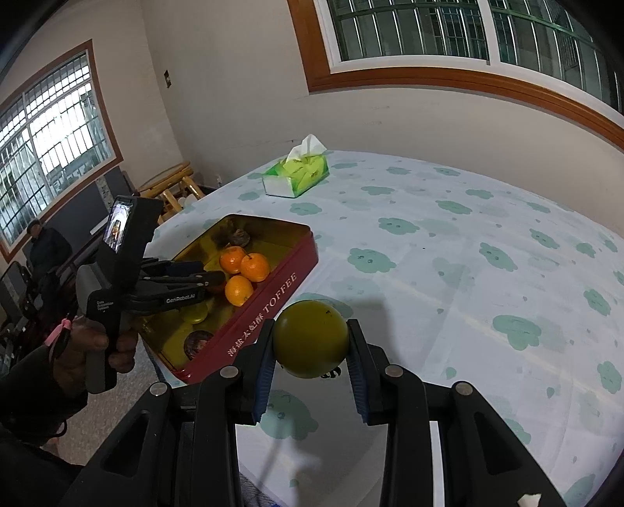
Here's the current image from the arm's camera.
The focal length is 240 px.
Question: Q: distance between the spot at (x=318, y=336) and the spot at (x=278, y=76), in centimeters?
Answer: 124.6

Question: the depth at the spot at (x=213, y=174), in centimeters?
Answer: 203.8

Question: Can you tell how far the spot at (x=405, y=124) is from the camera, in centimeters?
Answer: 69.6

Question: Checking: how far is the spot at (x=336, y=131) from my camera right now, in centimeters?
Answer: 91.5

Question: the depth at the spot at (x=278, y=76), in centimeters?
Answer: 89.1

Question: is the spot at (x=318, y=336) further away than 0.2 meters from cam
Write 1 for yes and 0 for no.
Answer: 0

